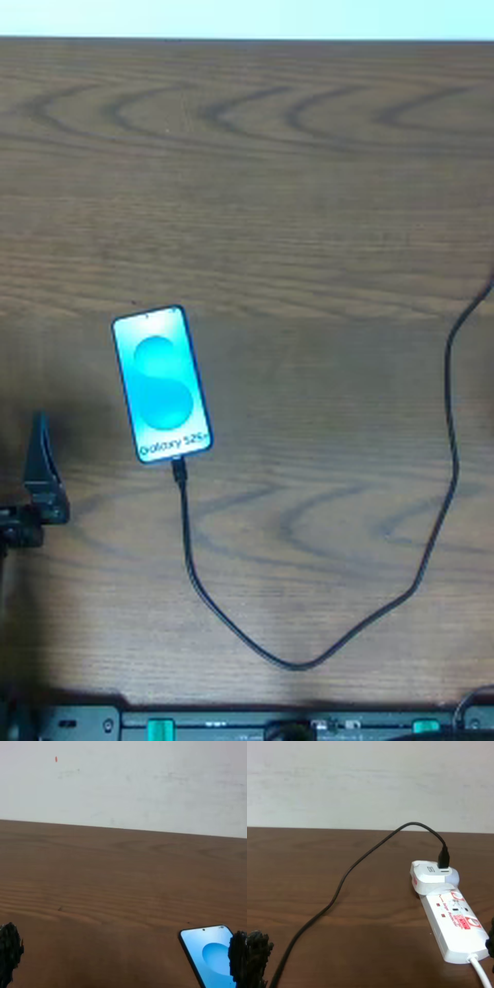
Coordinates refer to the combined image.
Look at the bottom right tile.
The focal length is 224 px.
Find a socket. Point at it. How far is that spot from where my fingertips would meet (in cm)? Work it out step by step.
Where the fingertips would meet: at (369, 945), depth: about 9.5 cm
Socket: at (449, 918), depth: about 30.8 cm
Ahead = object depth - fingertip depth = 30.8 - 9.5 = 21.3 cm
Right of the fingertips: about 11.0 cm
Down from the fingertips: about 4.1 cm
Distance = sqrt(ahead^2 + right^2 + down^2) = sqrt(21.3^2 + 11.0^2 + 4.1^2) = 24.3 cm
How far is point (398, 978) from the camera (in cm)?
25.8
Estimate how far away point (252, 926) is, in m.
0.313
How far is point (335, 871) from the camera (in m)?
0.441
